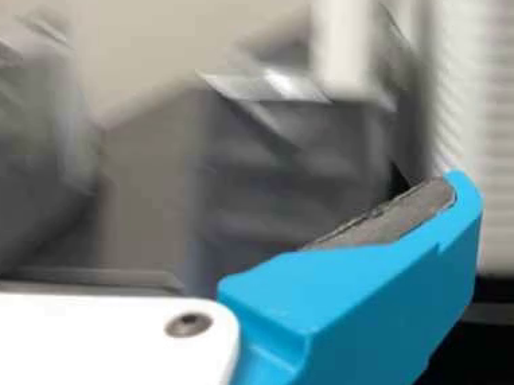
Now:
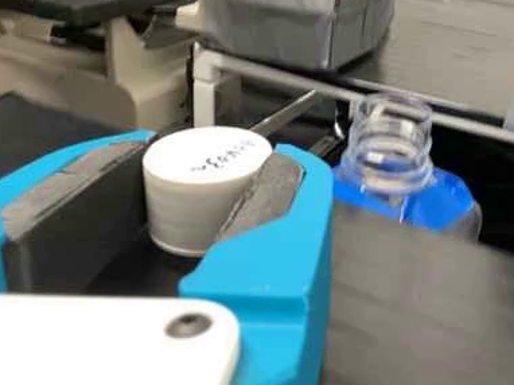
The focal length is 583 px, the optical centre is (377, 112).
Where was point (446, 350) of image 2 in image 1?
out of view
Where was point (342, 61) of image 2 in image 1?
[14, 255]
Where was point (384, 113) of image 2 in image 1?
hidden
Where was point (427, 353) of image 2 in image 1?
out of view
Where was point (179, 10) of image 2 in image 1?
out of view
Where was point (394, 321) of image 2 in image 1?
out of view
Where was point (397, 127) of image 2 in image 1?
hidden
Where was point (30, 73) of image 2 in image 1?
out of view
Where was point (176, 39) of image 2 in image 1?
out of view
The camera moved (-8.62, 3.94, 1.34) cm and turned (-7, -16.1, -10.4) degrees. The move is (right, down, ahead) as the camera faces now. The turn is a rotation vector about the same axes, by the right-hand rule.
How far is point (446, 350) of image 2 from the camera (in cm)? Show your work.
In image 1: out of view, so can't triangulate
Depth ≈ 16.2 cm
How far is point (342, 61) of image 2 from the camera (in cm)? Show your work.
In image 1: (14, 255)
Lens distortion: too large to triangulate
Depth ≈ 36.6 cm
